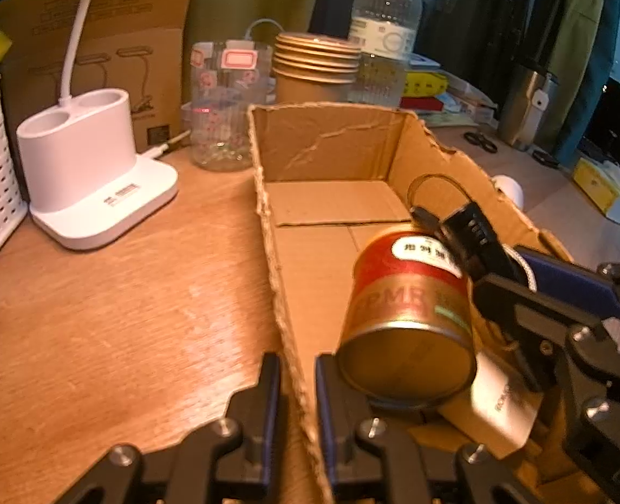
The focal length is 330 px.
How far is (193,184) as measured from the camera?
243 millimetres

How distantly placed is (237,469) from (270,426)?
0.055ft

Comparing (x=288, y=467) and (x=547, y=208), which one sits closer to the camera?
(x=288, y=467)

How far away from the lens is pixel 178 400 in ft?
0.400

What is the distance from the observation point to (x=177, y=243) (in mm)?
192

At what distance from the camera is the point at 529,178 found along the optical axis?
1.303 feet

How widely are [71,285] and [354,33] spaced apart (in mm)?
297

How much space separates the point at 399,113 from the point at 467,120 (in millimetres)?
373

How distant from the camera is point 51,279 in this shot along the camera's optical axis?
151 millimetres

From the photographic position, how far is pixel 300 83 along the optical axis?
242mm

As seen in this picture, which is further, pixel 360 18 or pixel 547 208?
pixel 547 208

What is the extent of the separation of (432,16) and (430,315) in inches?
40.82

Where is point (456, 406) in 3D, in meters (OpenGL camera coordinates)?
(0.062, -0.062, -0.118)

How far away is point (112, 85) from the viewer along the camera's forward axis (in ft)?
0.687

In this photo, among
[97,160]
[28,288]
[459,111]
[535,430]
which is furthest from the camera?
[459,111]

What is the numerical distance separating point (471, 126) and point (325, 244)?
1.524ft

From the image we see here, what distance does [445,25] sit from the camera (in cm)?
79.4

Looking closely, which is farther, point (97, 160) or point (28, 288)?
point (97, 160)

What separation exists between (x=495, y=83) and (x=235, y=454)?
4.219 feet

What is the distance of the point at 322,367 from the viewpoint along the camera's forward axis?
0.108m

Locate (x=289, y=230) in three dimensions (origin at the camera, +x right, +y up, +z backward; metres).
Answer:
(-0.013, 0.014, -0.213)

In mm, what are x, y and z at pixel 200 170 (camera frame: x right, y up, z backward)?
(-90, 69, -260)

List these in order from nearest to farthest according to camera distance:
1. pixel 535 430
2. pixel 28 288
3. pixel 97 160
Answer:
pixel 535 430, pixel 28 288, pixel 97 160
